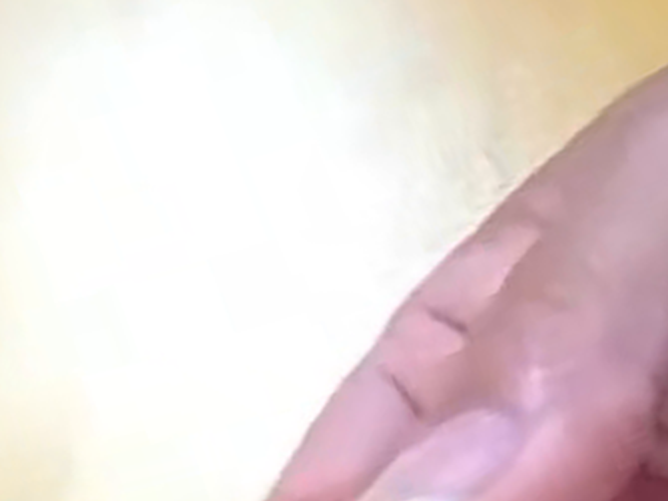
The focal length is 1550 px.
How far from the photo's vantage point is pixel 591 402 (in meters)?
0.15

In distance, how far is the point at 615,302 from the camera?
0.15 meters

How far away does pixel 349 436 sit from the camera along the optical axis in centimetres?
17.7

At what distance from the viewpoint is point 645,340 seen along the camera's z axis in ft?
0.50

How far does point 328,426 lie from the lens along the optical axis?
0.18 m

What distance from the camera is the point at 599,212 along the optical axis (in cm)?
16.7

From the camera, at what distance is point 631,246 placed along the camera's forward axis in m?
0.16

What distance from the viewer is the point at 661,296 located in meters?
0.15
